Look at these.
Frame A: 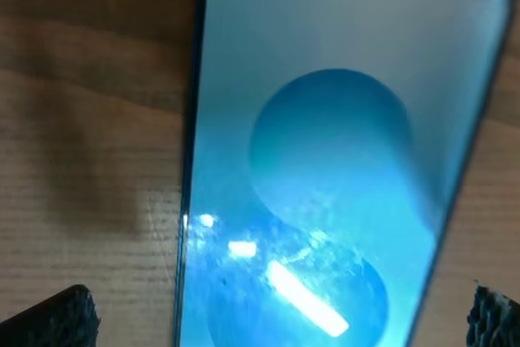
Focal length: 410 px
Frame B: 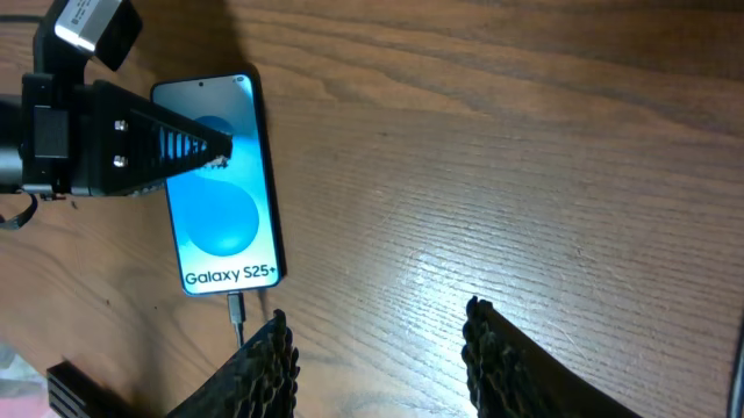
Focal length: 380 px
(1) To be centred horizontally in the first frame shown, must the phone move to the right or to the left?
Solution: left
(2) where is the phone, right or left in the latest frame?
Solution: left
